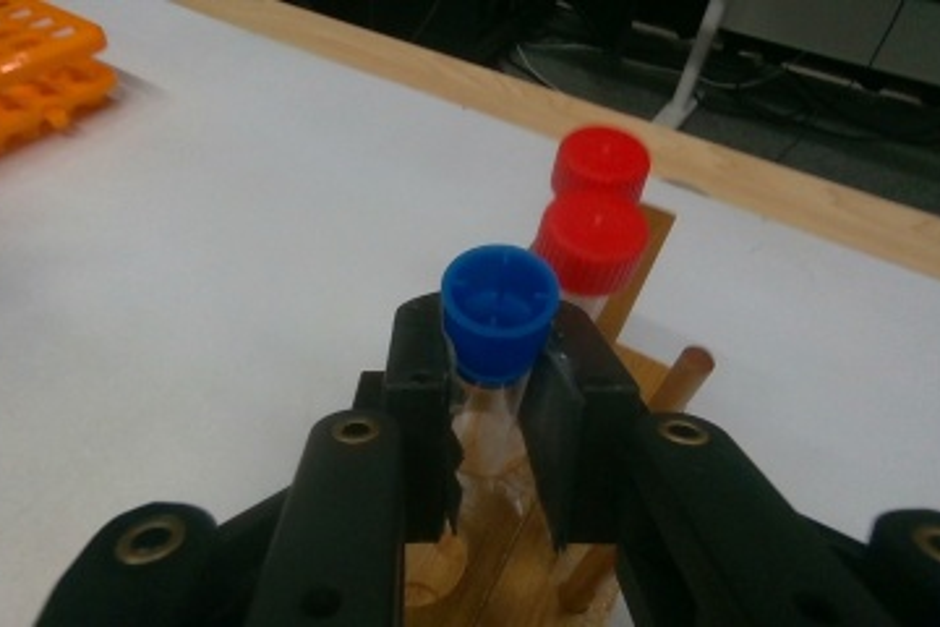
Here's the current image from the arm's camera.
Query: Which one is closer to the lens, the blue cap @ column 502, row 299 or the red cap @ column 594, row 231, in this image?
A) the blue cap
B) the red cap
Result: A
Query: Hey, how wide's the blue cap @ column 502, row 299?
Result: 13 mm
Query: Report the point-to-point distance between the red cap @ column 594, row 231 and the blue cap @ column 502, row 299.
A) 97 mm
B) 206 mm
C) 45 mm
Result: C
